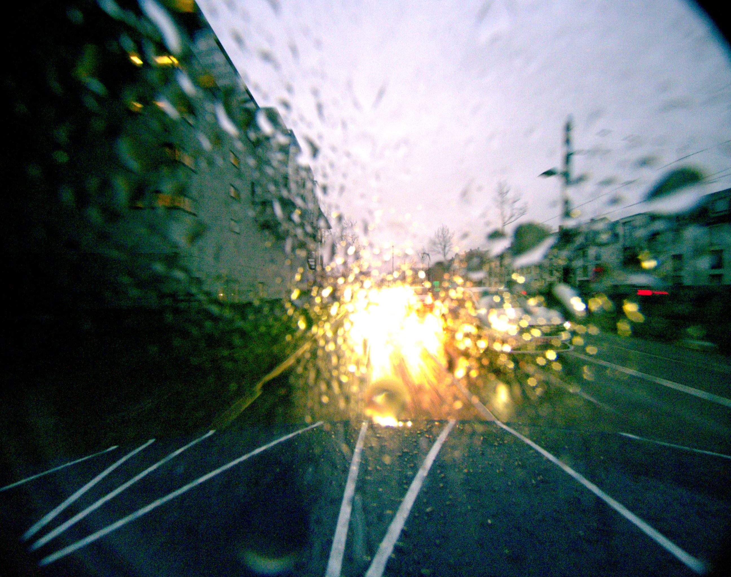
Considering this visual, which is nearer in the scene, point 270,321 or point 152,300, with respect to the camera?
point 270,321

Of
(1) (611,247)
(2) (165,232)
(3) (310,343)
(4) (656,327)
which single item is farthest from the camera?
(1) (611,247)

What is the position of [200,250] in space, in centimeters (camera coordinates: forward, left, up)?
(1774, 1151, 286)

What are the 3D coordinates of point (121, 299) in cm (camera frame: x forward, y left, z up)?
(1578, 1507, -48)

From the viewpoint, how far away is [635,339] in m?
7.04

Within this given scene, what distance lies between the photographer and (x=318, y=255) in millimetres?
57990

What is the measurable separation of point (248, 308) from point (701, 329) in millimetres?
22765

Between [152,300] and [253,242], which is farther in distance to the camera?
[253,242]

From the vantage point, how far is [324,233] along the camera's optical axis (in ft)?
55.3

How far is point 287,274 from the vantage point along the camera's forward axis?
3593 centimetres

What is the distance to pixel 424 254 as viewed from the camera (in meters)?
36.0

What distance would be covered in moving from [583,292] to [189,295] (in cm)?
4865

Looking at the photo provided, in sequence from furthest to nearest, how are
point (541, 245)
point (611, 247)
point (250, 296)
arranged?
point (611, 247), point (541, 245), point (250, 296)

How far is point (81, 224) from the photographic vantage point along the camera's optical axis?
1577cm

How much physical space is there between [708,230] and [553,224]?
20261 millimetres

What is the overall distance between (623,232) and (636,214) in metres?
3.00

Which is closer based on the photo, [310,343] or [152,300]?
[310,343]

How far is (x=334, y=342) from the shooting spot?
8.09 m

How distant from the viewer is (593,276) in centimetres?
4669

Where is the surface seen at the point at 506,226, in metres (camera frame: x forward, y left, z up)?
(16.61, -9.06, 4.20)

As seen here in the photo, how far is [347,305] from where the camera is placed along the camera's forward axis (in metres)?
21.3

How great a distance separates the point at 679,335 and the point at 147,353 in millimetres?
13974

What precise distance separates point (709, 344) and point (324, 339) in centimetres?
970
